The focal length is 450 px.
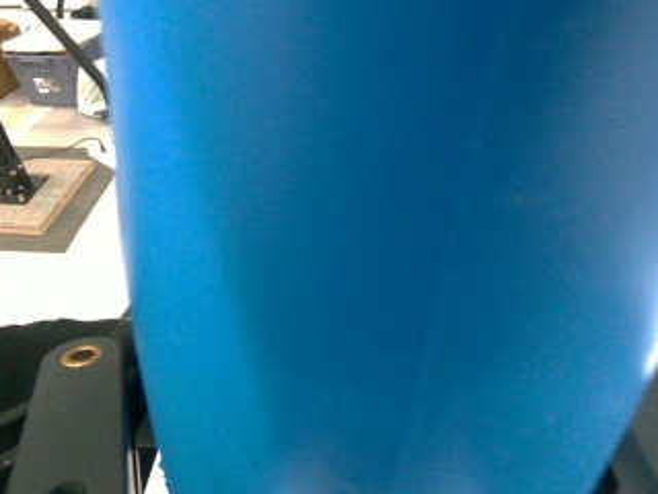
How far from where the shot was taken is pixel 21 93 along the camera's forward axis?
6.427 ft

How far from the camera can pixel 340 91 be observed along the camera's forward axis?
0.127 feet

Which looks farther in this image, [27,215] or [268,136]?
[27,215]

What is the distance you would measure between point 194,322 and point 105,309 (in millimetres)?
1204

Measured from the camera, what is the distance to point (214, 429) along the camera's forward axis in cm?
6.0

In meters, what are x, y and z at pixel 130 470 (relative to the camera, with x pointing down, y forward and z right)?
(0.031, 0.059, -0.027)

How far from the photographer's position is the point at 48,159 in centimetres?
156.9

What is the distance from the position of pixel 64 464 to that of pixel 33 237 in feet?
4.95

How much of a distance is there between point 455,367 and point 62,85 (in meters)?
2.23

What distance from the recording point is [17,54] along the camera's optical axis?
174.8cm

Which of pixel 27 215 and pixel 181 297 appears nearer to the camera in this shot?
pixel 181 297

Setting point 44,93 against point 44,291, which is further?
point 44,93

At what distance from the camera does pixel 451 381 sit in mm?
52

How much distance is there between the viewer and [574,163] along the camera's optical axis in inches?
1.68

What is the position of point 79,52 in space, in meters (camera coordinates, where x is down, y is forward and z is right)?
(-0.756, 1.641, -0.969)

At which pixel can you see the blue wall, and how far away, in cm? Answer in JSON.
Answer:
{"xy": [408, 248], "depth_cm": 4.5}

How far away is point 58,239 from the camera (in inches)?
50.63
